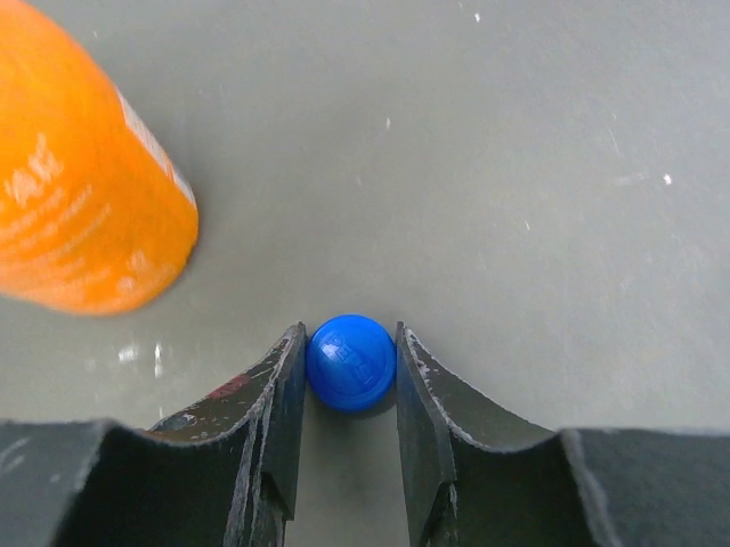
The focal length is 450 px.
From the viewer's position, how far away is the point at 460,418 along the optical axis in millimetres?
79

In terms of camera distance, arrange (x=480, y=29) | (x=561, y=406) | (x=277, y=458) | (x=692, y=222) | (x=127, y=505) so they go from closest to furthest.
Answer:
(x=127, y=505) → (x=277, y=458) → (x=561, y=406) → (x=692, y=222) → (x=480, y=29)

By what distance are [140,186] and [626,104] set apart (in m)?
0.188

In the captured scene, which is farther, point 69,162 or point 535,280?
point 535,280

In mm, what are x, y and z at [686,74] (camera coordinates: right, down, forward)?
(138, -87, 190)

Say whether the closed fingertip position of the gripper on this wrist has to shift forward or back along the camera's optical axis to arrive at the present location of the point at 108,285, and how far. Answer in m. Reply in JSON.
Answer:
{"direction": "back", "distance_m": 0.019}

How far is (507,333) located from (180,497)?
0.128 meters

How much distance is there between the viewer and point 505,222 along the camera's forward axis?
0.552 ft

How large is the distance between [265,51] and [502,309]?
14.4 cm

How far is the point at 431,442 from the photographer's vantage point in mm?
80

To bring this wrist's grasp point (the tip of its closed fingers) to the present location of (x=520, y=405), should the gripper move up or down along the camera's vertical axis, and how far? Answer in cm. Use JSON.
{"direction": "down", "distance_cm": 2.3}

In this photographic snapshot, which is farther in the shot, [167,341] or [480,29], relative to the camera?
[480,29]

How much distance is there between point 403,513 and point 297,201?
0.372ft

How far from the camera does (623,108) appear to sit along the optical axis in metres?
0.185

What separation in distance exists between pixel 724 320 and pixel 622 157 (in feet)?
0.234

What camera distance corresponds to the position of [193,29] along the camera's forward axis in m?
0.192

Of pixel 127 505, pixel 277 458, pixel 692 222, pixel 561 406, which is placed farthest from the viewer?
pixel 692 222

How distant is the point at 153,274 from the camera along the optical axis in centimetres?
14.0

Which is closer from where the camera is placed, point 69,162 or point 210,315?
point 69,162

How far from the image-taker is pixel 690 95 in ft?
0.614

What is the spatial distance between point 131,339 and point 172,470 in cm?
12.5

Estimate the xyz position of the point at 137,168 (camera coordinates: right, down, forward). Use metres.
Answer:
(-0.059, -0.029, 0.116)

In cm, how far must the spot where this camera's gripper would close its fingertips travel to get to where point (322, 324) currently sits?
1.3

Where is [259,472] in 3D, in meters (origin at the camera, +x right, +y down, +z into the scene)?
(-0.017, 0.032, 0.073)

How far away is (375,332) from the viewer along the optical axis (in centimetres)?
14.1

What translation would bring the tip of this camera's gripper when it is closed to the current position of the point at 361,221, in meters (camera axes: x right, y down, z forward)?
(0.002, -0.041, 0.018)

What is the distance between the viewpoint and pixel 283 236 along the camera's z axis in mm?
165
